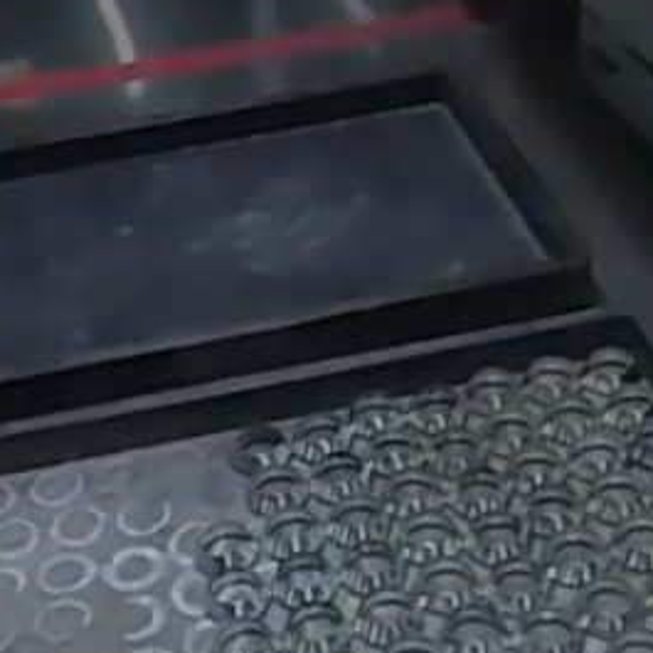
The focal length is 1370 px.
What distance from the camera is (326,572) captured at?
81.5 cm

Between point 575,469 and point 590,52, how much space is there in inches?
21.38

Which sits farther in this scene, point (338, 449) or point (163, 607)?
point (338, 449)

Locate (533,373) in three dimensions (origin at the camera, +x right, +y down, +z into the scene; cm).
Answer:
(14.4, 3.3, 95.9)

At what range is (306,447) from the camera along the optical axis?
2.998 ft

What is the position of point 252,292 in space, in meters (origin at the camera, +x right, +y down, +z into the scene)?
(-0.060, -0.028, 1.116)

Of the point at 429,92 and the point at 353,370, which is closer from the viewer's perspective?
the point at 353,370

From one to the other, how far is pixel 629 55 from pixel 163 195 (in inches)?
17.18

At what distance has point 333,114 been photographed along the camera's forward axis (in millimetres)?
1328

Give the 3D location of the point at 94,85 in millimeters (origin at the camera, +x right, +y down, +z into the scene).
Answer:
(-268, -279, 1609)

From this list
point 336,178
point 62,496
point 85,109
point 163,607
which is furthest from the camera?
point 85,109

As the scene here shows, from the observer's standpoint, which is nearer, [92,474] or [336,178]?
[92,474]

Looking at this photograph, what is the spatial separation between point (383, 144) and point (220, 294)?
27.6 centimetres

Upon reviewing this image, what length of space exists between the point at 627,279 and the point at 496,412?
0.935 feet

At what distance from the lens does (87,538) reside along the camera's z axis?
872 mm

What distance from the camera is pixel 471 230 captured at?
3.772ft

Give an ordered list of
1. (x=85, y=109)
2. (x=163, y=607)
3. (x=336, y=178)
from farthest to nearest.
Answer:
1. (x=85, y=109)
2. (x=336, y=178)
3. (x=163, y=607)

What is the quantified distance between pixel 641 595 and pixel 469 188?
522 mm

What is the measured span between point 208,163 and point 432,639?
65.9 centimetres

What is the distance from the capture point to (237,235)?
3.867 ft

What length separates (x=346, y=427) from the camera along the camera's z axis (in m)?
0.923

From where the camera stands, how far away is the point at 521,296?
38.73 inches

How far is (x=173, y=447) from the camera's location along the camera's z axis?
0.932m
